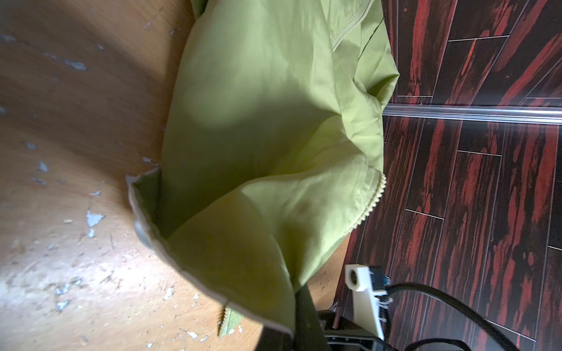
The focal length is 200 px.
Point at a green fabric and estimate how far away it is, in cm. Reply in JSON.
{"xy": [256, 56], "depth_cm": 14.1}
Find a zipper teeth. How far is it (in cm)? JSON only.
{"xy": [352, 27], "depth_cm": 24.7}
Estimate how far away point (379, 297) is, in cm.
26.9
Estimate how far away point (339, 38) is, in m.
0.241
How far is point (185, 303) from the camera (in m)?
0.163
